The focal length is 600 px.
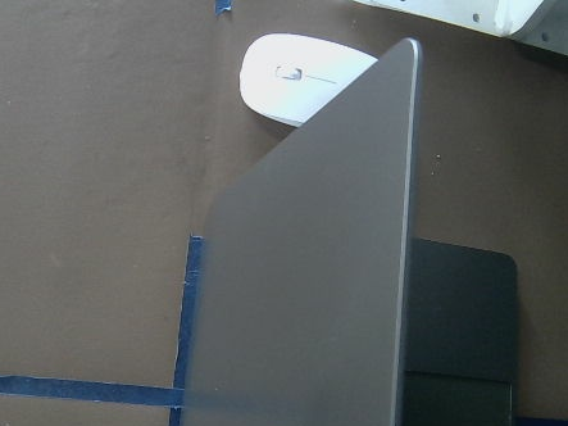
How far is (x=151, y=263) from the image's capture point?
333mm

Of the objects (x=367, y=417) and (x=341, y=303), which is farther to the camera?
(x=341, y=303)

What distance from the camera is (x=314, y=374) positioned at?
0.591ft

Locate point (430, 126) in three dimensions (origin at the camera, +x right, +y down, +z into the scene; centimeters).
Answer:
(9.9, -5.8, 41.5)

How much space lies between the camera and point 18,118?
325mm

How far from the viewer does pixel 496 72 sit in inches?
17.43

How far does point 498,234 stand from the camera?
415mm

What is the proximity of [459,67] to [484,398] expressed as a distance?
0.23 metres

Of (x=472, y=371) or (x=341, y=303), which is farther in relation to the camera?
(x=472, y=371)

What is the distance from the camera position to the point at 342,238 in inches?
7.22

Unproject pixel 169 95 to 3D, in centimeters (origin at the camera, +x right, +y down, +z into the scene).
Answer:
(-6.9, -7.0, 35.8)

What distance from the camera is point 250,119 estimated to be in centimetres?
37.3

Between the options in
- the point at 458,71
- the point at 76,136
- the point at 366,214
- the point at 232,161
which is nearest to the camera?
the point at 366,214

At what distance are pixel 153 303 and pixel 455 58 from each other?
0.27 metres

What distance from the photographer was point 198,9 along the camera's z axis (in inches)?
14.82

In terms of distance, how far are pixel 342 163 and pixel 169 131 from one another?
0.604ft

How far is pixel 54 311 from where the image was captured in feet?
1.02

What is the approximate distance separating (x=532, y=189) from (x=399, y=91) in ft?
0.98

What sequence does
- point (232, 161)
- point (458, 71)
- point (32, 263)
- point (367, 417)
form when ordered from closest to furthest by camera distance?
point (367, 417) < point (32, 263) < point (232, 161) < point (458, 71)

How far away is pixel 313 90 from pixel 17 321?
0.21m

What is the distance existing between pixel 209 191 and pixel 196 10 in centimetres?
11.6

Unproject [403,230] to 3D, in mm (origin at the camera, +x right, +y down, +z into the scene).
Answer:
(30, 4, 154)
